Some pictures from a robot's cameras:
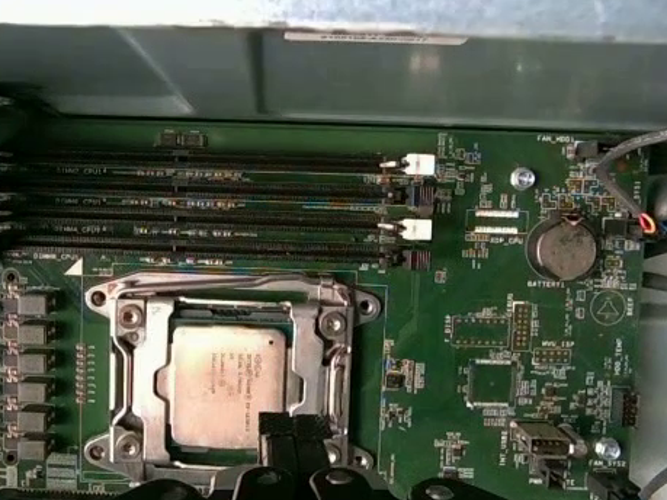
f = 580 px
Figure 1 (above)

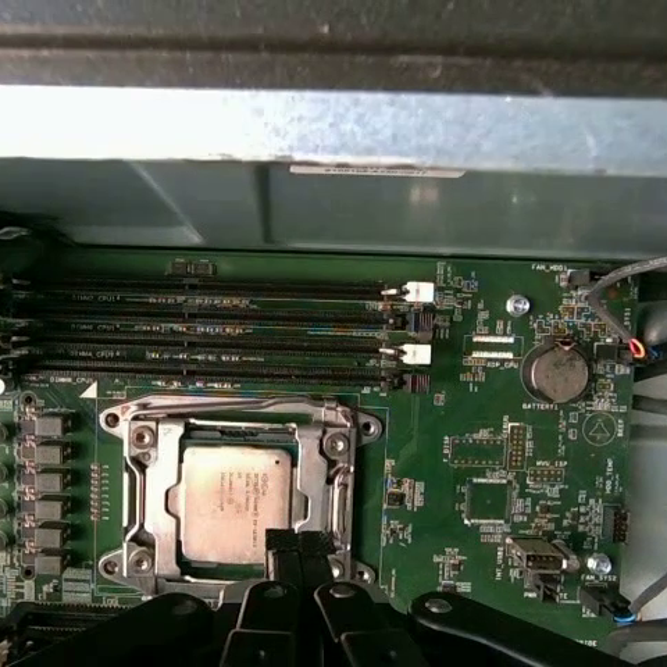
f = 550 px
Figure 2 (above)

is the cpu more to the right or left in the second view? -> Left.
